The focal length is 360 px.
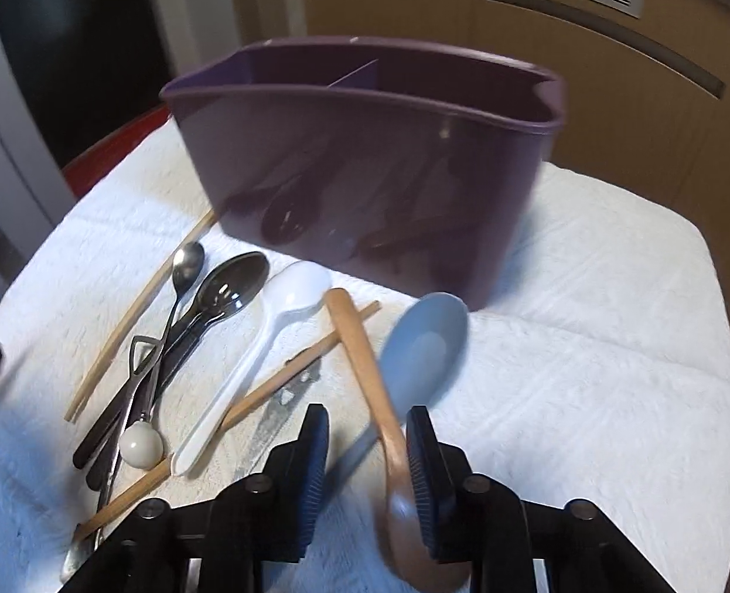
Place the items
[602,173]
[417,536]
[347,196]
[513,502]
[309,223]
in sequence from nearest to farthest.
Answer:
[513,502] < [417,536] < [347,196] < [309,223] < [602,173]

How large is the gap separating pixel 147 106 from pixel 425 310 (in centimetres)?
240.2

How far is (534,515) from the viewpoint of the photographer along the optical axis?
0.068 metres

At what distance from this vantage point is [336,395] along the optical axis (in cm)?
15.8

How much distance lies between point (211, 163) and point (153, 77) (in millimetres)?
2276

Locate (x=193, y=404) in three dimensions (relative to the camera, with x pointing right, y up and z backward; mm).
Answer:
(-84, -51, -157)

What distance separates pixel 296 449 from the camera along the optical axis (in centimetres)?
9.2

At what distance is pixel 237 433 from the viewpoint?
0.486 ft

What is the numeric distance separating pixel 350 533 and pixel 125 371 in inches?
5.83

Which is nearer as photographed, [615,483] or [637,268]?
[615,483]

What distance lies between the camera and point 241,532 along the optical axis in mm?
58

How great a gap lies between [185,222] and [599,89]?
0.599 meters

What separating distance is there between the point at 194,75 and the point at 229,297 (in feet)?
0.433

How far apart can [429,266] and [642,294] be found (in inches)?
5.80

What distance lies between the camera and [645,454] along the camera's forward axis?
0.125 m

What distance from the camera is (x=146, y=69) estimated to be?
1550 mm

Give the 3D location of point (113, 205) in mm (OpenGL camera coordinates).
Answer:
(-232, 89, -268)

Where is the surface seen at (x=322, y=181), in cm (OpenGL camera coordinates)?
(-1.8, 5.0, -15.1)

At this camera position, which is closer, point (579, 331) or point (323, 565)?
point (323, 565)

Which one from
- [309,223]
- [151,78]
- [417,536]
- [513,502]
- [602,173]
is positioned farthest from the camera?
[151,78]

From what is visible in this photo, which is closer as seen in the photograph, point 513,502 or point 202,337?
point 513,502

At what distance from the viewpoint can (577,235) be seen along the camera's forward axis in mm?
210

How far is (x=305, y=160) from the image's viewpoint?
0.144m
